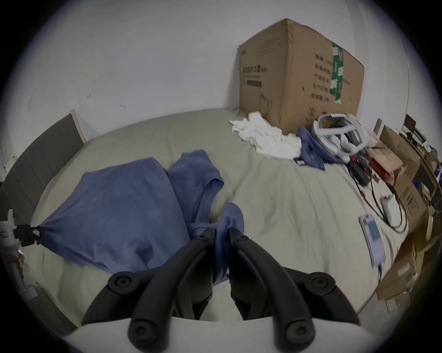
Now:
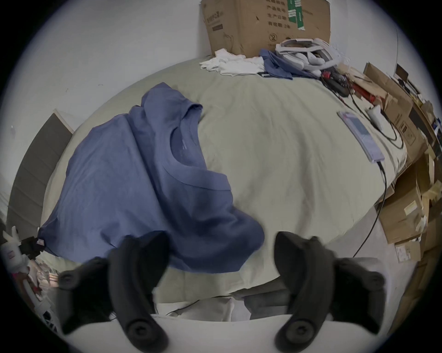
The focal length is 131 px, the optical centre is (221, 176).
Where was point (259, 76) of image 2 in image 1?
[294, 163]
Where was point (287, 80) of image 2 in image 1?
[320, 170]
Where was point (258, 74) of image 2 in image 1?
[294, 160]
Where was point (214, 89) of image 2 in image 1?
[253, 181]
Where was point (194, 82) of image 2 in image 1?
[227, 157]
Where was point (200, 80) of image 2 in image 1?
[235, 156]
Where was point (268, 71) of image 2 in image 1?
[304, 158]
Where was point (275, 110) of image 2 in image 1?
[311, 227]
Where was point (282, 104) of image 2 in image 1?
[317, 217]
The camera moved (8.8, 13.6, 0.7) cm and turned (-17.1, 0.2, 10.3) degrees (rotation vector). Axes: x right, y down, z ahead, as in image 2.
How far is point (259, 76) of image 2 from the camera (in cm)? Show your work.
Same point in image 1: (294, 163)
Lens distortion: too large to triangulate
Depth by eye ≈ 32.8 cm
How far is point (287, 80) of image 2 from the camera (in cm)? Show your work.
Same point in image 1: (320, 170)
Lens distortion: too large to triangulate
Depth by eye ≈ 30.6 cm
